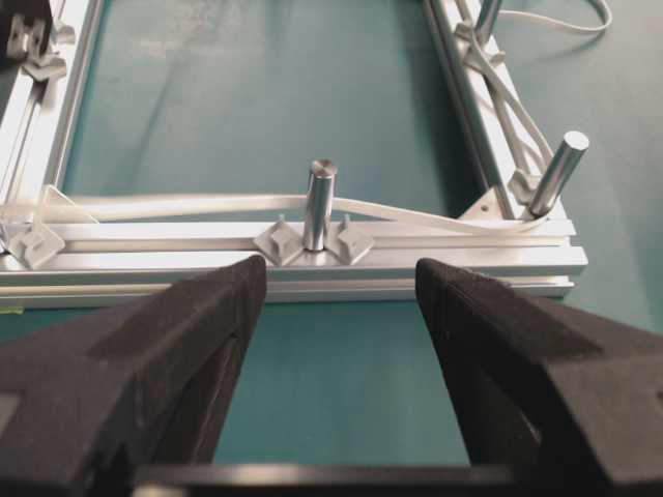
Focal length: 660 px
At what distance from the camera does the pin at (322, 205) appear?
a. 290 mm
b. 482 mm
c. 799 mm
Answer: a. 290 mm
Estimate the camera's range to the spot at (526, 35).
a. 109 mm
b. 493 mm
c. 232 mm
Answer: b. 493 mm
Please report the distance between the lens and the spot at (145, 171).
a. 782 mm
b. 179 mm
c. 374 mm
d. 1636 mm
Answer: c. 374 mm
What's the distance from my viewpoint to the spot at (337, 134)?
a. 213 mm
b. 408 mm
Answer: b. 408 mm
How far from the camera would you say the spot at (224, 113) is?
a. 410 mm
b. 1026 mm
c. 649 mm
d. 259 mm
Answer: a. 410 mm
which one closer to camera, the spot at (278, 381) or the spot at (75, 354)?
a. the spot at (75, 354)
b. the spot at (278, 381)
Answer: a. the spot at (75, 354)
